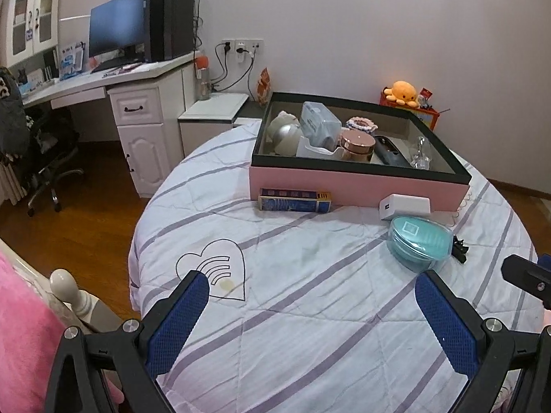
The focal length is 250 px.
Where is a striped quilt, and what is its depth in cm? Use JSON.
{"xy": [316, 339], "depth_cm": 16.9}
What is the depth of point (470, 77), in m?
1.277
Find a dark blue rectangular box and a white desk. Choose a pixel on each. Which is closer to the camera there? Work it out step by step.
Dark blue rectangular box: pixel (294, 200), depth ≈ 27.1 cm
White desk: pixel (126, 96), depth ≈ 83.2 cm
Comparison: 27.1 < 83.2
Closer to the camera: dark blue rectangular box
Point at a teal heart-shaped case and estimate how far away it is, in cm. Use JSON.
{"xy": [419, 244], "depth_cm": 22.4}
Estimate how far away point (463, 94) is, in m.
1.366
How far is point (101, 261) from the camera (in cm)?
87.7
